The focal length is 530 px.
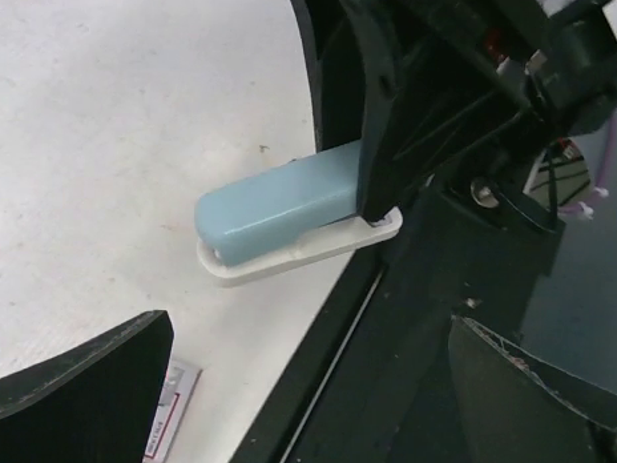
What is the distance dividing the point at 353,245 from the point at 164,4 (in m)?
0.304

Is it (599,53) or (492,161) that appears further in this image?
(492,161)

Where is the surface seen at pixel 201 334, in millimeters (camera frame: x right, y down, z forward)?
(-74, 72, 361)

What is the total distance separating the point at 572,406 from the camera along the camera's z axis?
0.079 meters

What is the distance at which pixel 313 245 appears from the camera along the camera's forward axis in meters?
0.252

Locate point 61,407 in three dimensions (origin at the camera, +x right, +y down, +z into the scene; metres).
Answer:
(-0.043, 0.031, 0.091)

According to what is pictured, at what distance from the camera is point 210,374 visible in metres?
0.354

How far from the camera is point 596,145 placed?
0.547 metres

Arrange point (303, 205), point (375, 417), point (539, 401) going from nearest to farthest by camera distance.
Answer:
point (539, 401), point (303, 205), point (375, 417)

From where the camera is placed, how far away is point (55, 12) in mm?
416

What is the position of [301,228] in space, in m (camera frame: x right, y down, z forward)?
(-0.003, -0.001, 0.230)

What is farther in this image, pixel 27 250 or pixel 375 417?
pixel 375 417

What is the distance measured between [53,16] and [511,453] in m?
0.445

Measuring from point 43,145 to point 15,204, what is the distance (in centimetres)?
4.7

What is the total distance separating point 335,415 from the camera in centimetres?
36.9

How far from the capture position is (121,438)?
0.116 m

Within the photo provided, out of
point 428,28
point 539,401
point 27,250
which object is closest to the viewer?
point 539,401

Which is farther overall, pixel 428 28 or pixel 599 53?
pixel 599 53

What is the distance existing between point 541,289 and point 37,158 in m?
0.421

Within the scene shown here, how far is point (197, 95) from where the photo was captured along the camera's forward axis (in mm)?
426

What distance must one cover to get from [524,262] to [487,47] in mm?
335

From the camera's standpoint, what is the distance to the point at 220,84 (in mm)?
436

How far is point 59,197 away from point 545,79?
371 millimetres
